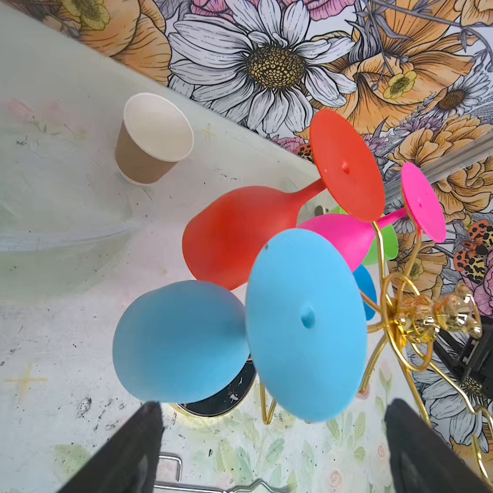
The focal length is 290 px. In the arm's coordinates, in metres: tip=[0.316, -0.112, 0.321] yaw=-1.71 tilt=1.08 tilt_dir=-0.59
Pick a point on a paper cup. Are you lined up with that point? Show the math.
Paper cup: at (157, 131)
Where the gripper would land if lowered straight down: (81, 411)
Error right in the picture ≈ -0.008 m (as if seen from straight overhead; perspective puts the point's pixel right of the landing spot)
Error up in the picture ≈ 0.293 m
Picture right, in the arm's axes = (cos(yaw), sin(yaw)) = (cos(-1.71), sin(-1.71)) = (-0.139, -0.990)
Picture up, in the arm's axes = (-sin(yaw), cos(yaw)) = (0.990, -0.139)
Move = error right × picture right + error up × picture up = -0.008 × (-0.139, -0.990) + 0.293 × (0.990, -0.139) = (0.291, -0.033) m
New position = tip + move = (0.316, -0.112) + (0.291, -0.033) = (0.607, -0.145) m
Length of the move = √(0.291² + (-0.033)²) = 0.293 m
Lined up (within 0.02 m)? 0.293 ≥ 0.02, so no
